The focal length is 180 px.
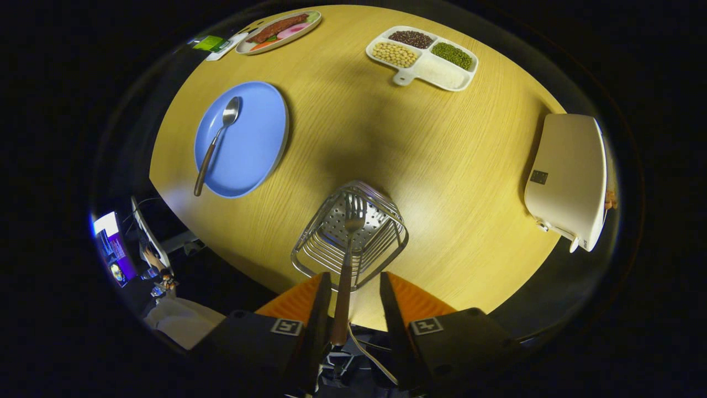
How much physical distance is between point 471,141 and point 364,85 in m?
0.167

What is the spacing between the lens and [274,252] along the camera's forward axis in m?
0.274

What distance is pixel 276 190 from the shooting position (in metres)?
0.242

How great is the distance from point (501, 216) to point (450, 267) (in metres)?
0.124

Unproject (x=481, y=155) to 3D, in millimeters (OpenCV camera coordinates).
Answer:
(170, -80, 196)

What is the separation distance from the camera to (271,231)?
26.3 cm

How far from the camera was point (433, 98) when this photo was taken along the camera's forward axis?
183 mm

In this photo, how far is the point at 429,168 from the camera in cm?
21.2

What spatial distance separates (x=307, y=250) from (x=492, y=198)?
29.3 centimetres

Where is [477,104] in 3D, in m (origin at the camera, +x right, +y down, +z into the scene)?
(0.171, -0.167, 0.173)

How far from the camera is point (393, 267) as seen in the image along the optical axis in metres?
0.255

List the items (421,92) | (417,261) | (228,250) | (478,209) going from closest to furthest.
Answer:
(421,92) < (478,209) < (417,261) < (228,250)

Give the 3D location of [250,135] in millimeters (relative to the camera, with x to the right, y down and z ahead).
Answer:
(-161, -123, 218)

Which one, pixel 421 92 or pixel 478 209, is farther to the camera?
pixel 478 209

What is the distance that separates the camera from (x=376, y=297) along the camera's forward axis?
0.283 m

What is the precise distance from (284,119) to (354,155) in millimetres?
108

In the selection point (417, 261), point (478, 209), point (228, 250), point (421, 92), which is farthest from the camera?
point (228, 250)

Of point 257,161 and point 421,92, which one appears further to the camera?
point 257,161

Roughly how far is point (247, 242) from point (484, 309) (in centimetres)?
53.6

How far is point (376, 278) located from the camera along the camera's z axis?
26.7 centimetres

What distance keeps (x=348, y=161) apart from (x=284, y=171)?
0.092m

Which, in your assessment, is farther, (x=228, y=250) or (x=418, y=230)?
(x=228, y=250)

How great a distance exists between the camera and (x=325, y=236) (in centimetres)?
24.4
